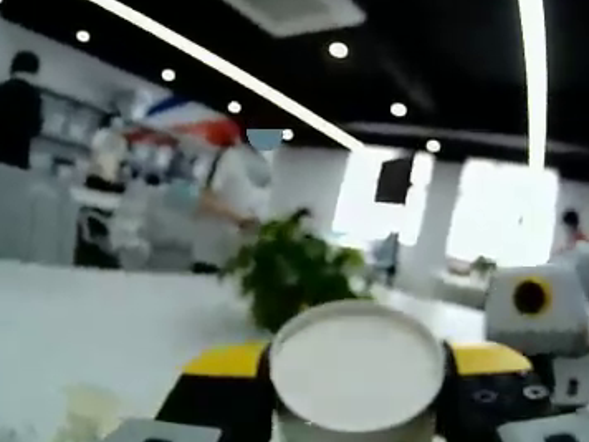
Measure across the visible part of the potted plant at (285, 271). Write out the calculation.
Actual size ~ 28.4 cm
Edge pixels: (240, 289), (346, 248)
Size in the image = sqrt((346 - 240)**2 + (289 - 248)**2) = 114 px
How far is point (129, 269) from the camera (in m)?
2.219
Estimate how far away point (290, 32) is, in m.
2.641
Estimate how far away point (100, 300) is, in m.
0.701
